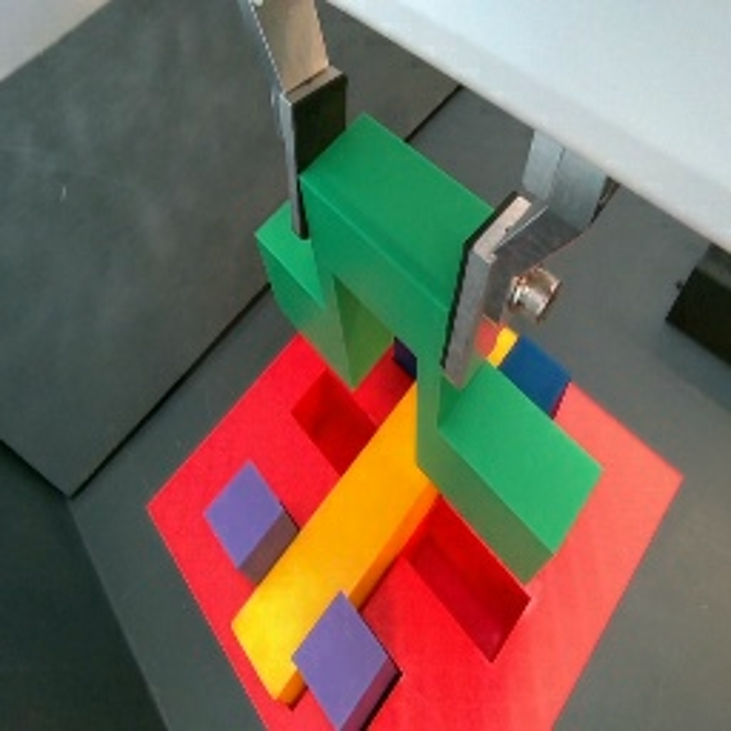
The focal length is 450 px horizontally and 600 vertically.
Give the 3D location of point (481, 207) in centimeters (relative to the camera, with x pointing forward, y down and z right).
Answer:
(14.0, -3.8, 3.9)

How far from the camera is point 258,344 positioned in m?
0.396

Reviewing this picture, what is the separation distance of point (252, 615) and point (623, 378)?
290mm

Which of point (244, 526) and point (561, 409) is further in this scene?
point (561, 409)

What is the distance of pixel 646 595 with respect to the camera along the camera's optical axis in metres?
0.276

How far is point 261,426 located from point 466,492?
0.515 feet

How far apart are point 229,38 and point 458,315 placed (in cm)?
35.7

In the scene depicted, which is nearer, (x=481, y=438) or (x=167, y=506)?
(x=481, y=438)

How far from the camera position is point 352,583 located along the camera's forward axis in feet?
0.741

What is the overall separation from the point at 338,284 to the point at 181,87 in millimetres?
277

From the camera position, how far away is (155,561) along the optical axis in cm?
33.0

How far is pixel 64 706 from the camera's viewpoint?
0.245 m

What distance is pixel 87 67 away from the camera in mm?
340

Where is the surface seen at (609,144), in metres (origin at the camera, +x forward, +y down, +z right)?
(0.061, -0.023, 0.035)

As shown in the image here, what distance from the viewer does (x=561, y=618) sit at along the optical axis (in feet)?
0.756

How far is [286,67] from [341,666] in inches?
6.77

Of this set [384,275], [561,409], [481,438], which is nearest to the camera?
[384,275]

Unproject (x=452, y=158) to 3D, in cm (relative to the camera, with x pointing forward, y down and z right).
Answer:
(45.4, -16.0, 9.7)

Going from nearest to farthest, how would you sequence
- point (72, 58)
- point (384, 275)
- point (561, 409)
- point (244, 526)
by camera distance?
1. point (384, 275)
2. point (244, 526)
3. point (561, 409)
4. point (72, 58)

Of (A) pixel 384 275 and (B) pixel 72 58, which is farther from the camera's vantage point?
(B) pixel 72 58

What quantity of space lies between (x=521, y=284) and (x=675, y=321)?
0.308 m

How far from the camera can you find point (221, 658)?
29.7 centimetres

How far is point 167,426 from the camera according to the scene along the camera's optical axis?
375 millimetres
